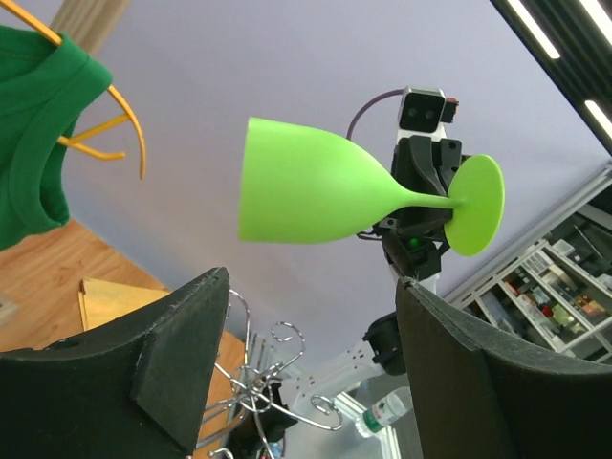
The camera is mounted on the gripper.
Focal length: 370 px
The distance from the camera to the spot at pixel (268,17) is 0.731 m.
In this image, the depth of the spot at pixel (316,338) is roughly 1.040 m.
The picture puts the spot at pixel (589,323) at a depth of 3.782 m.
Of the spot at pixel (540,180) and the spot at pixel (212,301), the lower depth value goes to the spot at pixel (212,301).
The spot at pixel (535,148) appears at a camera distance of 0.815 m.
